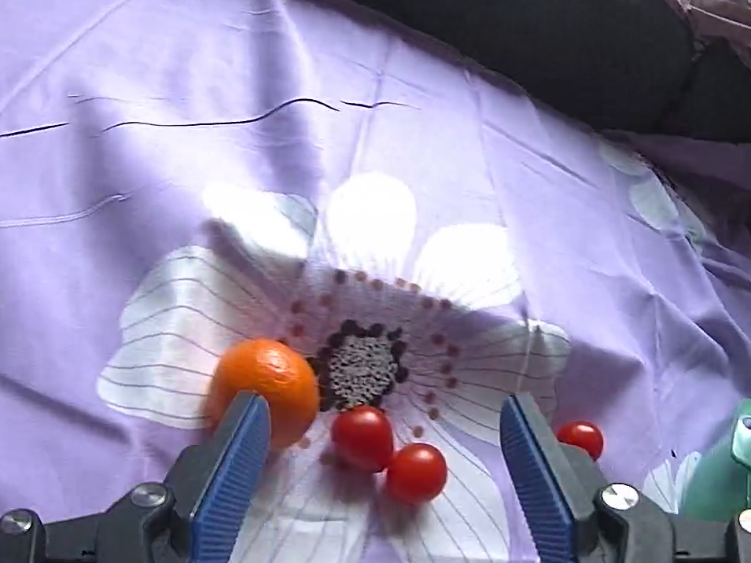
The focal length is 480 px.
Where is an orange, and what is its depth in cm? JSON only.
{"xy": [264, 367], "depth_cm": 17.6}
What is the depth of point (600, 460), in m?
0.257
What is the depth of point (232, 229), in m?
0.215
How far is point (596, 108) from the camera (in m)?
0.533
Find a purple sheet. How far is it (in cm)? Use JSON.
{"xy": [129, 164], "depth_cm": 22.7}
